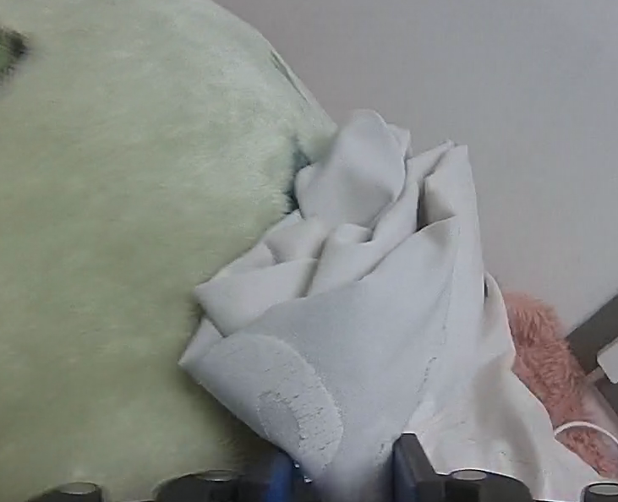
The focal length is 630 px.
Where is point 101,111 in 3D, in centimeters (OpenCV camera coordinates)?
(-6.2, -4.2, 17.8)

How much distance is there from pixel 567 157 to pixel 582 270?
0.301ft

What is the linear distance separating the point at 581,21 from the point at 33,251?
18.73 inches

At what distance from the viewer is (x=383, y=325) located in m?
0.149

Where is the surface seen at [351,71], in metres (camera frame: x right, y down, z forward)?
(0.039, -0.171, 0.580)

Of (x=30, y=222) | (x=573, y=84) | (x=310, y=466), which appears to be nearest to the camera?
(x=310, y=466)

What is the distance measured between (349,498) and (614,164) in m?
0.420

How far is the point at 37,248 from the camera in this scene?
14.7 cm

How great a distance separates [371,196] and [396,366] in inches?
2.58

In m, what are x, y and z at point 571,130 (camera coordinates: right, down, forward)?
(0.211, -0.100, 0.472)

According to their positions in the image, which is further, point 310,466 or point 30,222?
point 30,222

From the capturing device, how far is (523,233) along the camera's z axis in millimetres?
493

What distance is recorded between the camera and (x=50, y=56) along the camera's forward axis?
0.582 ft

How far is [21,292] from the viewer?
141 millimetres

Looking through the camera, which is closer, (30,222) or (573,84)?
(30,222)

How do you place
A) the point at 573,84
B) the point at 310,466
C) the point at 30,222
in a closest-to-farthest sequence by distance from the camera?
the point at 310,466 < the point at 30,222 < the point at 573,84

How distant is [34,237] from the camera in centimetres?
14.8

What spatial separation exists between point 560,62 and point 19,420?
1.587ft

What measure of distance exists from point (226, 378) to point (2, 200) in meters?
0.075

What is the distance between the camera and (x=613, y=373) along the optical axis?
1.412 ft

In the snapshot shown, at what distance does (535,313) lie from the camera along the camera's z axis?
443 millimetres

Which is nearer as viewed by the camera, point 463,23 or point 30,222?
point 30,222

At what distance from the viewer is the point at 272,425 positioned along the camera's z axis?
12.7 cm
